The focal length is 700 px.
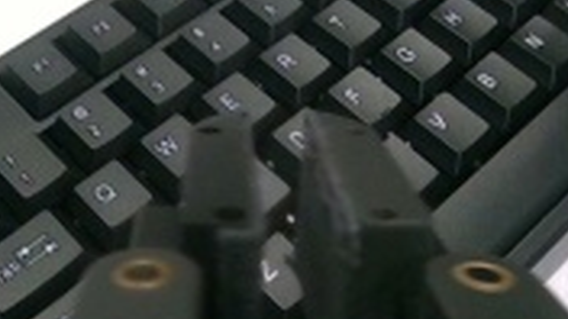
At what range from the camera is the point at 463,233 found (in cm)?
15.5

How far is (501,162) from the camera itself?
166 mm

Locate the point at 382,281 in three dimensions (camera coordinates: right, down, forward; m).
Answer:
(0.010, 0.013, 0.076)

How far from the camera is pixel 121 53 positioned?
0.581 ft

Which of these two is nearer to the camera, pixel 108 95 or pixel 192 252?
pixel 192 252

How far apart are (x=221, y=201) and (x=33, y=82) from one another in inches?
4.18

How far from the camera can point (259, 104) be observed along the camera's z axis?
0.168 meters

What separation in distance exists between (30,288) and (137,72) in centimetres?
6.0

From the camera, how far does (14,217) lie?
0.152 metres

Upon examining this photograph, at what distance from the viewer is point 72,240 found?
0.475 ft

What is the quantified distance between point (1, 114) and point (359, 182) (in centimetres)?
11.4

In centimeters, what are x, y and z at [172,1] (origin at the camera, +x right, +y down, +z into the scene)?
(-2.9, -4.0, 18.5)

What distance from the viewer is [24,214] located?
0.151 m

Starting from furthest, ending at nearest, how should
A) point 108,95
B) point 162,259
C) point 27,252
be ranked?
point 108,95
point 27,252
point 162,259

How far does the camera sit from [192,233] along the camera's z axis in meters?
0.077

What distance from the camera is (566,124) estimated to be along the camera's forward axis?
0.573ft

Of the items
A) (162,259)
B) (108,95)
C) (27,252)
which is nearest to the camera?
(162,259)

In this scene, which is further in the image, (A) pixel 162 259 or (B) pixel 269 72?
(B) pixel 269 72

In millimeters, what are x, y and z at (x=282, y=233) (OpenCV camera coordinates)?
(-1, 16, 153)

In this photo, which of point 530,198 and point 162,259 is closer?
point 162,259

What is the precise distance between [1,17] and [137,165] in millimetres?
81

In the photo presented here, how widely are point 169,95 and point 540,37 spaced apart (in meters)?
0.095

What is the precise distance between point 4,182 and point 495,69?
0.120 m
